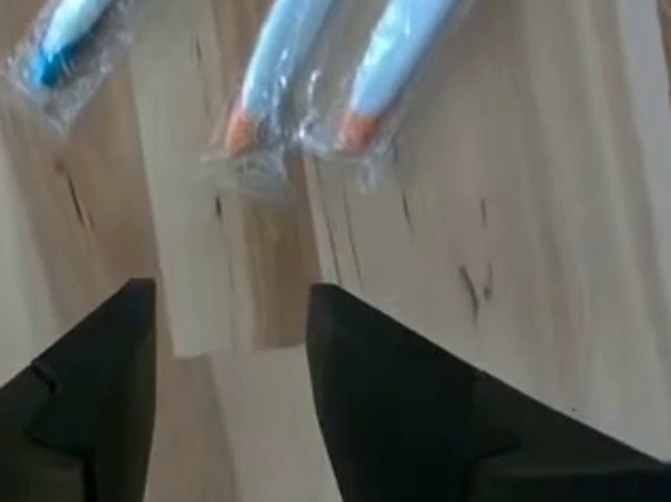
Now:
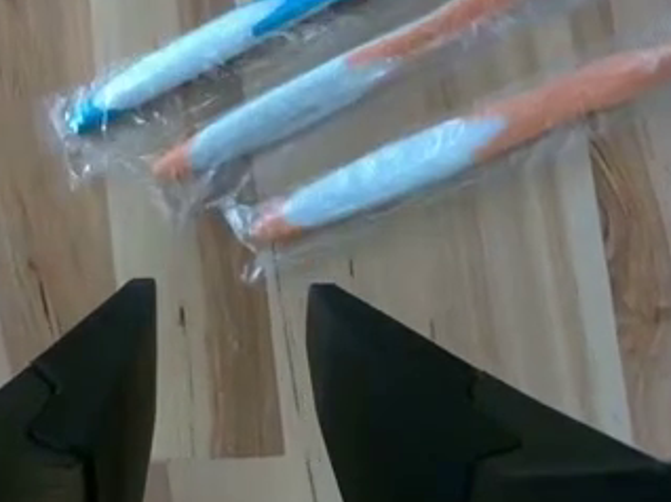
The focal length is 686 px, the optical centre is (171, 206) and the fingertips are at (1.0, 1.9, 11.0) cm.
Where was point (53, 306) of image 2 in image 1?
[86, 208]
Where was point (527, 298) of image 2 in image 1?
[586, 165]
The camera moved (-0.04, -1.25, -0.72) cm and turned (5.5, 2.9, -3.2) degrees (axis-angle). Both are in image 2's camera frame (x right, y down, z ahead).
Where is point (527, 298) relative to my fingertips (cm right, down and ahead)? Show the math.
Same point in image 1: (586, 165)
Lens distortion: small
Corrected for the turn = (586, 165) rotated by (-5.5, -2.9, 3.2) degrees = (540, 253)
Parallax in y = 253 - 298 = -45 px
Pixels from centre = 253 - 206 = 47 px
Depth = (focal length * move down - pixels from centre * move ahead) / parallax = (686 * (-1.25) - 47 * (-0.72)) / (-45) = (-857.5 - (-33.84)) / (-45) = -823.66 / (-45) = 18.3 cm
Right of the camera = (x - centre x) * depth / focal length = (527 - 171) * 18.3 / 686 = 9.5 cm
Down from the camera = (y - centre y) * depth / focal length = (298 - 206) * 18.3 / 686 = 2.5 cm
From the fingertips = (right, down, depth) - fingertips = (9.5, 2.5, 18.3) - (1.0, 1.9, 11.0) = (8.5, 0.6, 7.3) cm
Between the fingers? no
